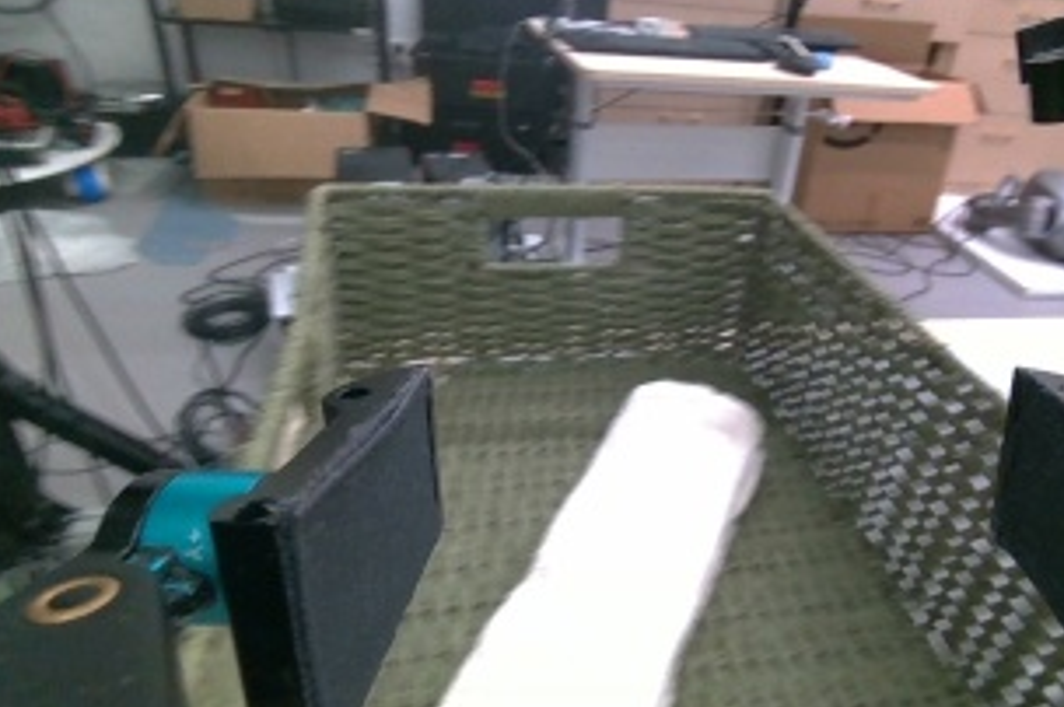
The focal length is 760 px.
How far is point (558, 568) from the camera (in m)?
0.322
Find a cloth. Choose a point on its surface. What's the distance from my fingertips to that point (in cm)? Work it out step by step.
Where the fingertips would meet: at (709, 425), depth ≈ 11.4 cm
Cloth: at (617, 600), depth ≈ 30.9 cm
Forward = object depth - fingertip depth = 30.9 - 11.4 = 19.5 cm
Right of the fingertips ≈ -2.1 cm
Down from the fingertips ≈ 8.4 cm
Straight-line distance = √(forward² + right² + down²) = √(19.5² + (-2.1)² + 8.4²) = 21.3 cm
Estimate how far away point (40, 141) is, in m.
2.171
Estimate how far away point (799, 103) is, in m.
2.019
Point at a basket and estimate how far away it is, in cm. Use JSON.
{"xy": [547, 288], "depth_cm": 45.9}
